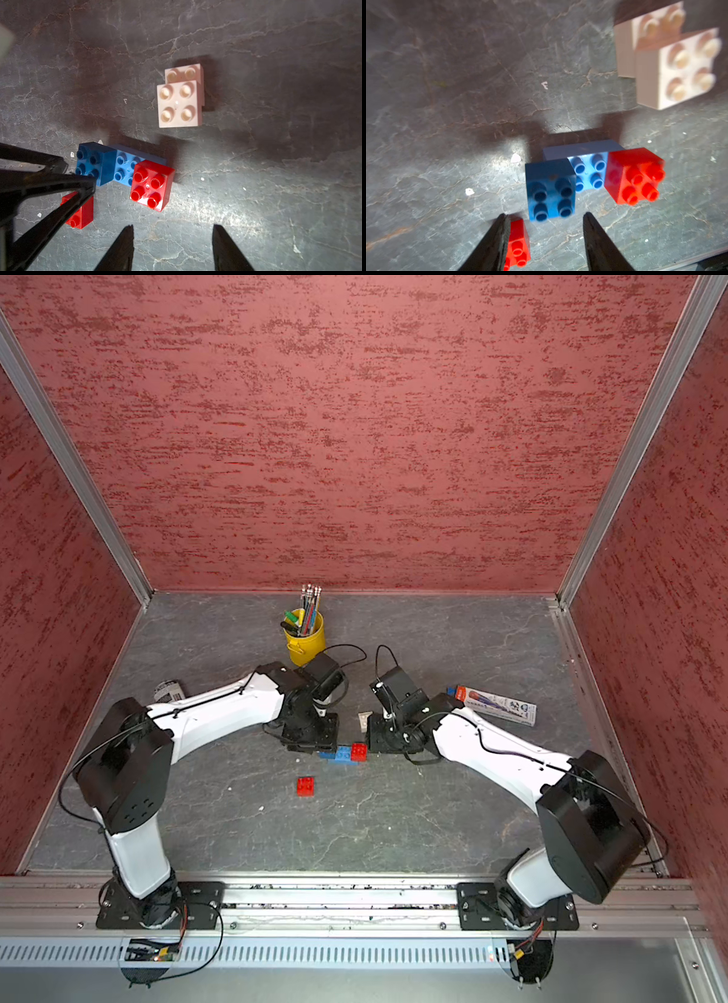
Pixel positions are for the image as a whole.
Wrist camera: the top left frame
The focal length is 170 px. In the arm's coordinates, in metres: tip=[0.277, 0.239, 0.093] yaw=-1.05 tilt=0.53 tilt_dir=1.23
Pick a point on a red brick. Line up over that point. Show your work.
Red brick: pixel (152, 185)
Going straight down, the gripper lands at: (201, 187)
Gap right in the picture: about -0.032 m
Gap up in the picture: about 0.012 m
Picture right, in the arm's axes = (cos(yaw), sin(yaw)) = (cos(-1.05), sin(-1.05)) = (0.498, -0.867)
Picture up, in the arm's axes = (-sin(yaw), cos(yaw)) = (0.867, 0.498)
Move = gap right * picture right + gap up * picture up = -0.032 * (0.498, -0.867) + 0.012 * (0.867, 0.498) = (-0.006, 0.034) m
New position = tip + move = (0.277, 0.239) + (-0.006, 0.034) = (0.271, 0.273) m
Distance to move = sqrt((-0.006)^2 + 0.034^2) = 0.035 m
Lined up already (within 0.02 m)? 0.035 >= 0.02, so no
